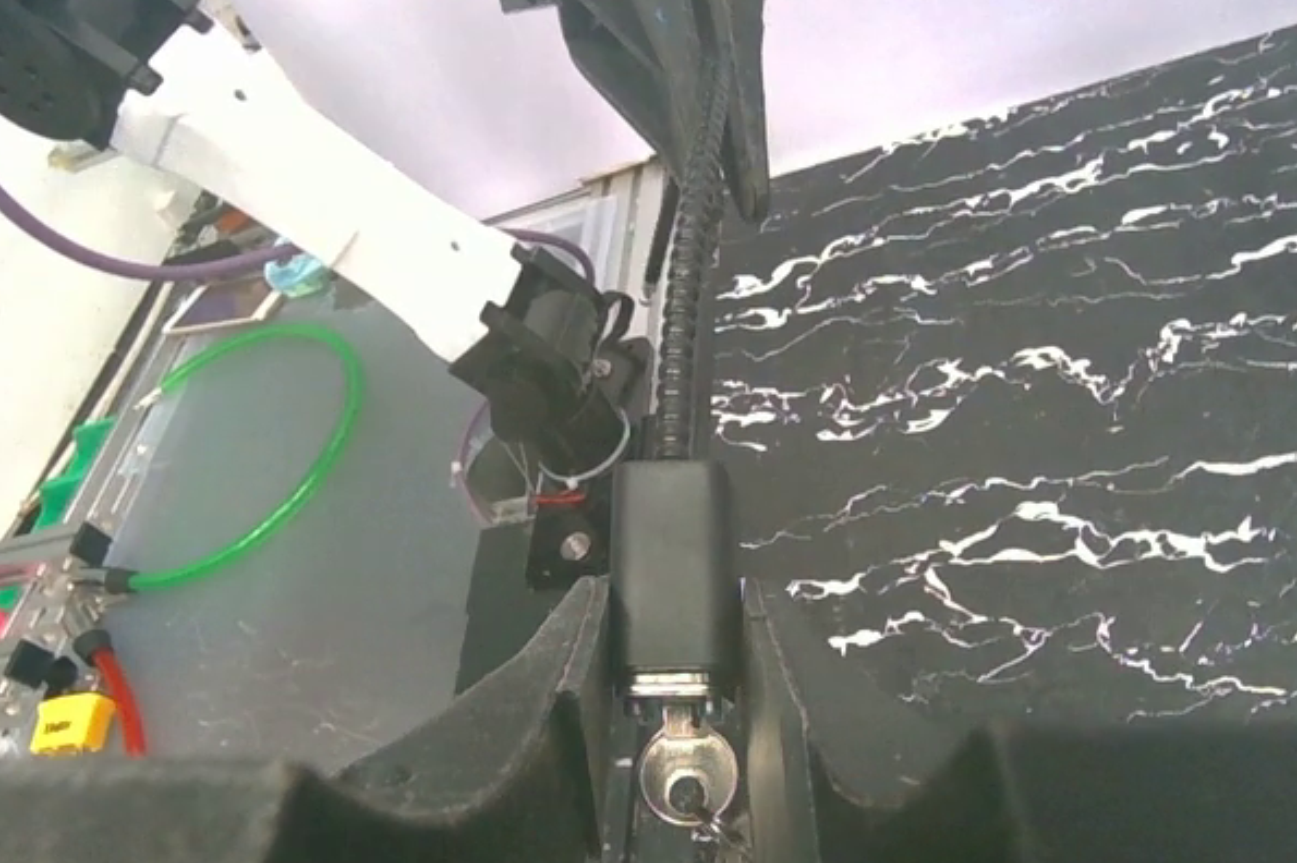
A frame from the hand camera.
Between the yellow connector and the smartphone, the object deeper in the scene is the smartphone.
